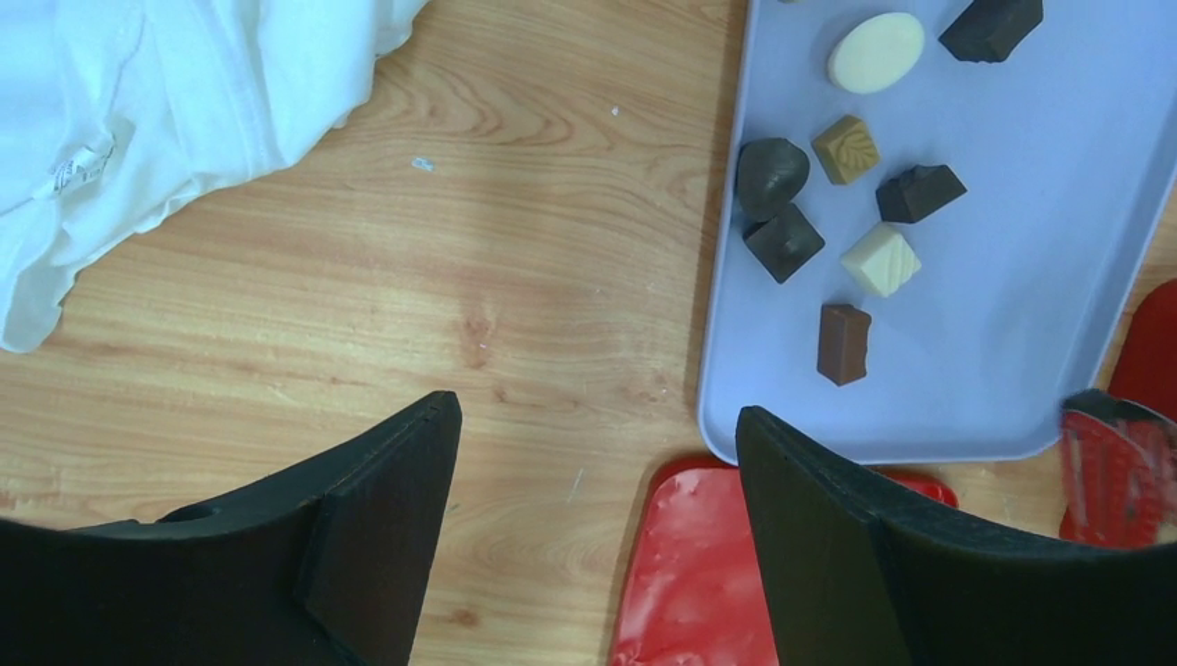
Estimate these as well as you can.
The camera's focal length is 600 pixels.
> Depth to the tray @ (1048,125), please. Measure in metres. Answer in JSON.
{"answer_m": 0.276}
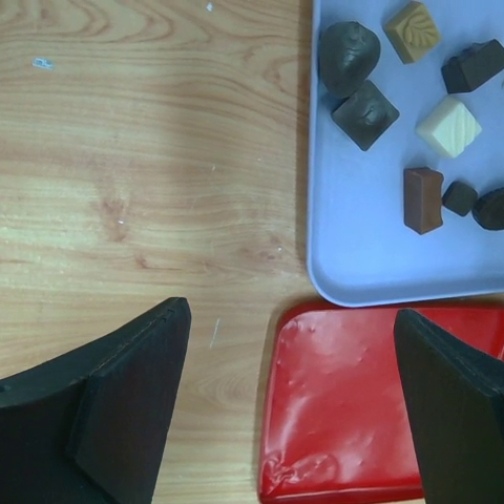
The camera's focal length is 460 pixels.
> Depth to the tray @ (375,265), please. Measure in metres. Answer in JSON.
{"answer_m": 0.293}
